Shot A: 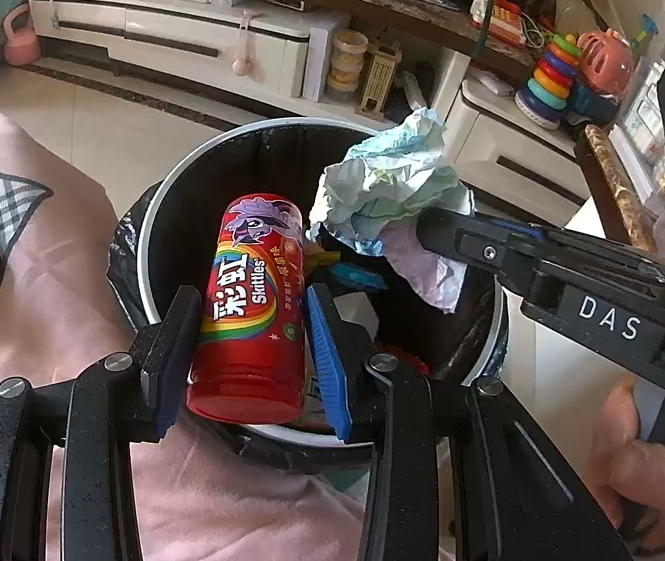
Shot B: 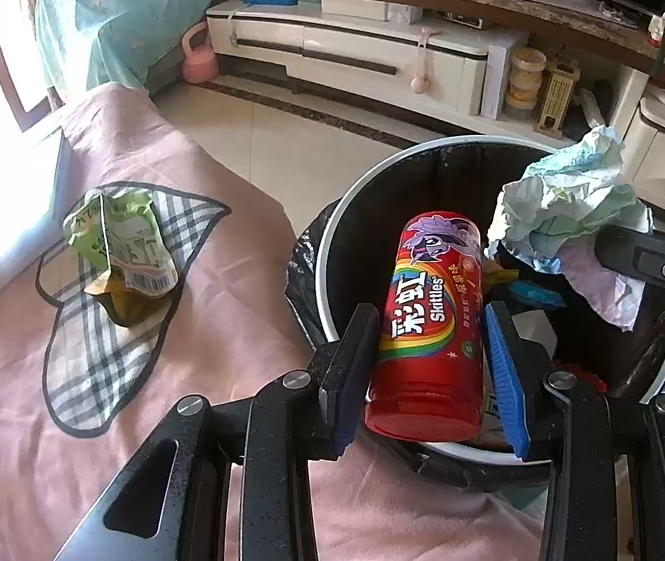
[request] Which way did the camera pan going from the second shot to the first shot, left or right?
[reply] right
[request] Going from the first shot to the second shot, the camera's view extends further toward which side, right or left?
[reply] left
